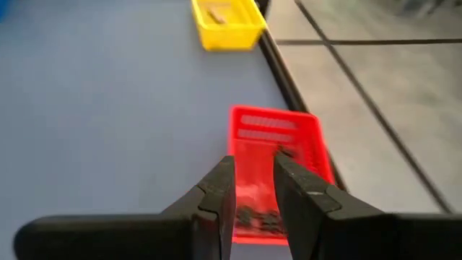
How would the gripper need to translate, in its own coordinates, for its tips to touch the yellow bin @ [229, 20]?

left by 1 cm, up by 10 cm and forward by 43 cm

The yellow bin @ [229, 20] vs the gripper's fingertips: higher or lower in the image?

higher

